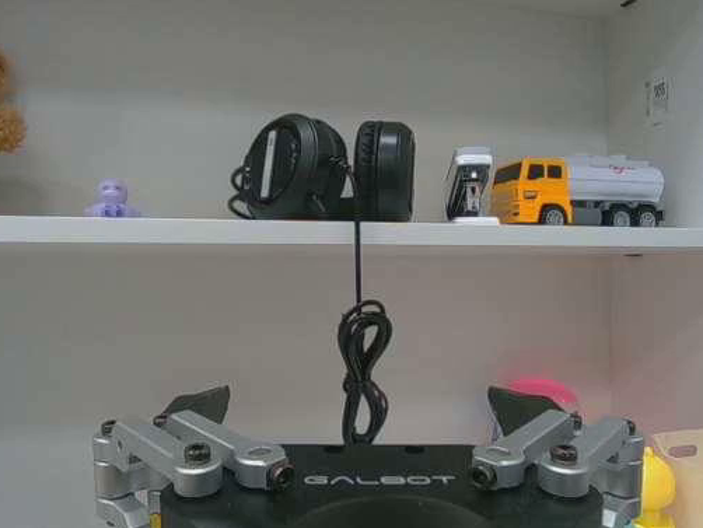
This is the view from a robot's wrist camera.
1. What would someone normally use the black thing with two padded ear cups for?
It is normally used for listening to audio privately.
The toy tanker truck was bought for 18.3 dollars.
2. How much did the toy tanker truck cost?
The toy tanker truck cost 18.3 dollars.
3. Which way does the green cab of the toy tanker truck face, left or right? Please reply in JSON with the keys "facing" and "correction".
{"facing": "left", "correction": "The cab is orange-yellow, not green."}
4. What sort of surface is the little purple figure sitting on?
A white shelf
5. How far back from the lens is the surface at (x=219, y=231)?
Around 40.6 centimeters.
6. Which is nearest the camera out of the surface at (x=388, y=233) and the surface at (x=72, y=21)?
The surface at (x=388, y=233).
